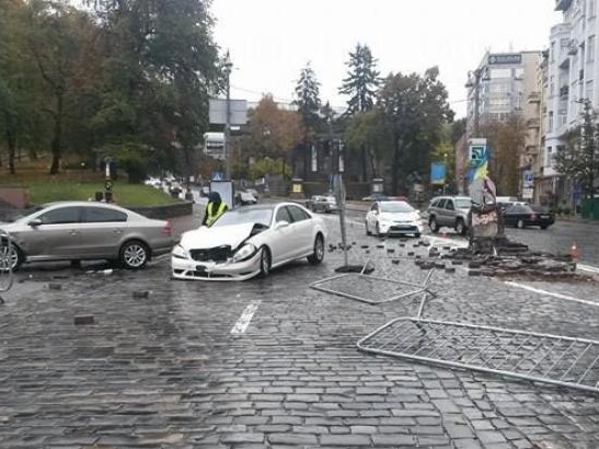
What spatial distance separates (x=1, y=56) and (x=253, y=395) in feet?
151

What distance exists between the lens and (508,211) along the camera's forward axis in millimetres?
37176

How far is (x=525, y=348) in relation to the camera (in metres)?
6.94

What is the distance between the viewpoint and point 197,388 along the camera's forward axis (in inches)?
219

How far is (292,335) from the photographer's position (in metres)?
7.64

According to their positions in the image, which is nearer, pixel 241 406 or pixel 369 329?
pixel 241 406

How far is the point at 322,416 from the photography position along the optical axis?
15.9 ft

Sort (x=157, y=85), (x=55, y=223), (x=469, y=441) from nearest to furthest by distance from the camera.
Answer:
(x=469, y=441) < (x=55, y=223) < (x=157, y=85)

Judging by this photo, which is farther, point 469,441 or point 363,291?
point 363,291

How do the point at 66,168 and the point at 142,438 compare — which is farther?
the point at 66,168

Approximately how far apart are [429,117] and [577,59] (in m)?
19.7

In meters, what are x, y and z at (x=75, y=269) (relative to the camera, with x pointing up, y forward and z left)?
(-1.05, 15.26, 5.21)

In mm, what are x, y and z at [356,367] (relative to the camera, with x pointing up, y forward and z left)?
(-1336, 6213, -532)

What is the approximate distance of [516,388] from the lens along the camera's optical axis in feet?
18.4

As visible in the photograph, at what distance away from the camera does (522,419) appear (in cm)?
483

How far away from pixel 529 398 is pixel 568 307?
477cm

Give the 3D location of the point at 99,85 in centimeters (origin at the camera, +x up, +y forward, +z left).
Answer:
(993, 4722, 1437)

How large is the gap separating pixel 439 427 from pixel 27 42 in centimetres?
5311

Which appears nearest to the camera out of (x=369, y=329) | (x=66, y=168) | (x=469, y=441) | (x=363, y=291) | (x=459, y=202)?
(x=469, y=441)

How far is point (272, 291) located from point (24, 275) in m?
6.24

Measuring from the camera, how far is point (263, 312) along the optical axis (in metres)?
9.15

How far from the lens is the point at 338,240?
24.4 metres

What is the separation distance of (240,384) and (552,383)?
2.63 metres
